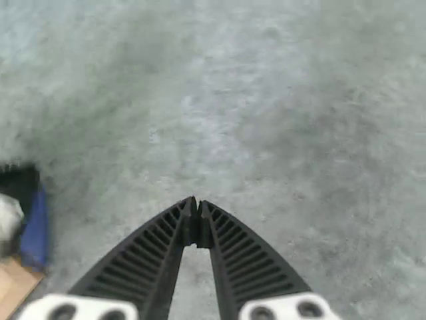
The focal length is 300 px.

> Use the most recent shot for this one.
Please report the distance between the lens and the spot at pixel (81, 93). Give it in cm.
about 20.8 centimetres
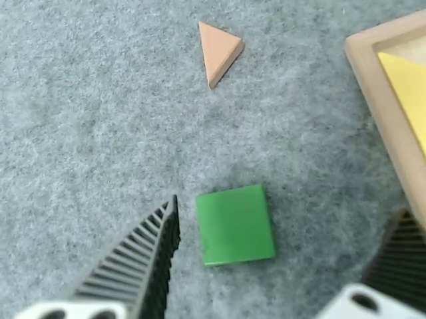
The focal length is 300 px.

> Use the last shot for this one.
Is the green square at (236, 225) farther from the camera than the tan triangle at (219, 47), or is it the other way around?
the tan triangle
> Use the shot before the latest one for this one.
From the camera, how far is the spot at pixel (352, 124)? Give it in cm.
about 21.8 centimetres
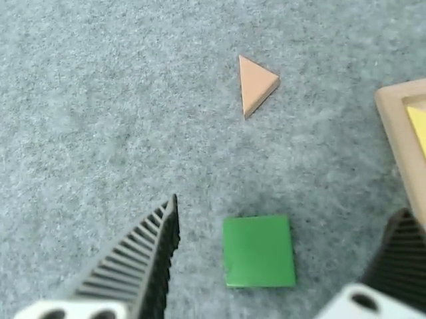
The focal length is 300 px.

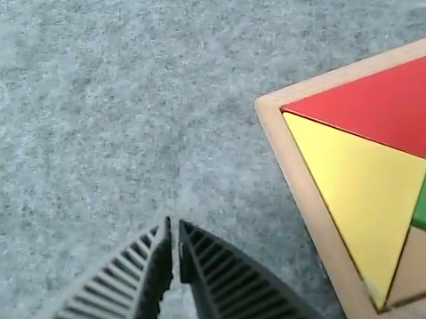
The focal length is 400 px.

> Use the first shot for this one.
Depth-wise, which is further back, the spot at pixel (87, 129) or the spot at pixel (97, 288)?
the spot at pixel (87, 129)
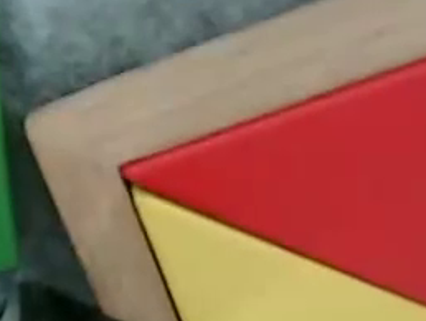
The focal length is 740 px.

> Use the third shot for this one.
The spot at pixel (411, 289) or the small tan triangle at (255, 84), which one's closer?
the spot at pixel (411, 289)
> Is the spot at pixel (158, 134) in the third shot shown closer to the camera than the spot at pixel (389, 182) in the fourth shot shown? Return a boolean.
false
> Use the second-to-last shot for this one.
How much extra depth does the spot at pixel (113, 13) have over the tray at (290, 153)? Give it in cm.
about 6.7 centimetres
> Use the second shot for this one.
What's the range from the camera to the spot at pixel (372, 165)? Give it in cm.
about 14.1 centimetres
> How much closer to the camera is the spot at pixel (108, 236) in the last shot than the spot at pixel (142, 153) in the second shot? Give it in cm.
7.7 centimetres
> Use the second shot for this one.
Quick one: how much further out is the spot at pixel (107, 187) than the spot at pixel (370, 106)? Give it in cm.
about 3.8 centimetres
